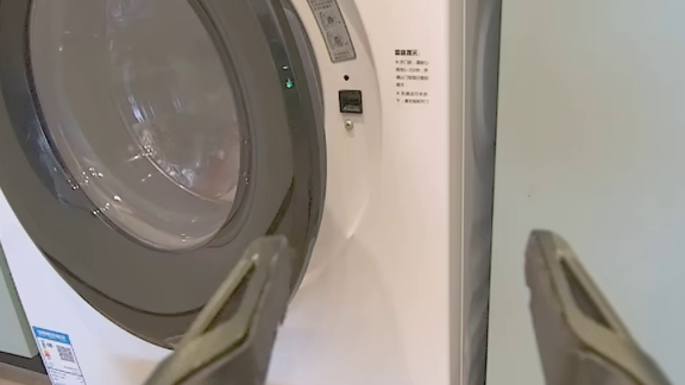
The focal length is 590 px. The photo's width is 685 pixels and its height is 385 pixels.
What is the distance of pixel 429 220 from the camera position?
0.545 m

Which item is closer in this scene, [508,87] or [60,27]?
[508,87]

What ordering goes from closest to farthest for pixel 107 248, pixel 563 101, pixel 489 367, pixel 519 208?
1. pixel 563 101
2. pixel 519 208
3. pixel 489 367
4. pixel 107 248

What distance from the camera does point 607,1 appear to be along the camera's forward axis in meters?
0.418

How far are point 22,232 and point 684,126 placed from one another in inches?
30.43

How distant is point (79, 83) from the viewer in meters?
0.644

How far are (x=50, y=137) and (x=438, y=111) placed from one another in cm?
44.4

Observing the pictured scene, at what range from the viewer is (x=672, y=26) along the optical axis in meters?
0.409

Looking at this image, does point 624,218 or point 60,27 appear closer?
point 624,218

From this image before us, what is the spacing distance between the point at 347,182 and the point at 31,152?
1.190ft

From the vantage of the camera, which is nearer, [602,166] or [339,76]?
[602,166]

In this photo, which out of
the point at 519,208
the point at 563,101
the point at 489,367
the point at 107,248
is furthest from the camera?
the point at 107,248

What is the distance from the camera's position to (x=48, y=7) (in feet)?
1.947

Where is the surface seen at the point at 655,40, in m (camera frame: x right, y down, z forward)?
(0.242, -0.116, 0.417)

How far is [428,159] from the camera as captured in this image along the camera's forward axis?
20.44 inches

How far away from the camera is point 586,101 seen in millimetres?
454

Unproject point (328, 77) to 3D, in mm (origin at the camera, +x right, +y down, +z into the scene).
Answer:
(-12, -107, 541)

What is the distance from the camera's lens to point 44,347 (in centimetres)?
87.7

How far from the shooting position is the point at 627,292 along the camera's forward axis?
51.3cm

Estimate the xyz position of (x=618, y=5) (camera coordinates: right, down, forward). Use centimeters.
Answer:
(21.2, -14.3, 41.6)

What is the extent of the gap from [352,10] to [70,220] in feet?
1.358

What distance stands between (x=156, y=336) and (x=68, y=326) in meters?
0.252
